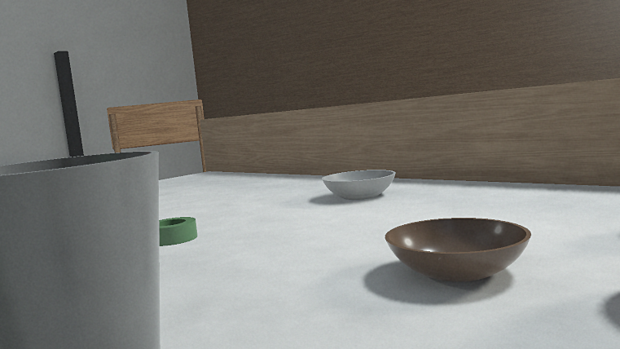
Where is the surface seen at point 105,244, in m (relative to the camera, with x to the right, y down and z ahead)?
(-0.079, 0.027, 0.196)

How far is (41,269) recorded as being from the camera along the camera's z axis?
7.32 inches

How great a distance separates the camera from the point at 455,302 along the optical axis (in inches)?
12.56

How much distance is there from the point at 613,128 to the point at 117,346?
0.61 m

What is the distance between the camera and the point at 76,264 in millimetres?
190

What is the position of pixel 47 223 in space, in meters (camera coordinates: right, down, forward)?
(-0.095, 0.018, 0.183)

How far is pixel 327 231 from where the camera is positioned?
531 millimetres

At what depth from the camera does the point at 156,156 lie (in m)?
0.22

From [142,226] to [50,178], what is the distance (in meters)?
0.04

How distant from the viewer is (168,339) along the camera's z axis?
11.79 inches

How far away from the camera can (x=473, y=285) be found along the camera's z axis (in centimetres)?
34.3

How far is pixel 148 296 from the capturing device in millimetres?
220

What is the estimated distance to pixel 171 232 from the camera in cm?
52.9

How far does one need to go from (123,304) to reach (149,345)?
2.8 centimetres

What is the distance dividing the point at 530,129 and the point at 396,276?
1.333ft

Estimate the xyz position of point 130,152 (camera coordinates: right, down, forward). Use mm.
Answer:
(-90, -11, 255)
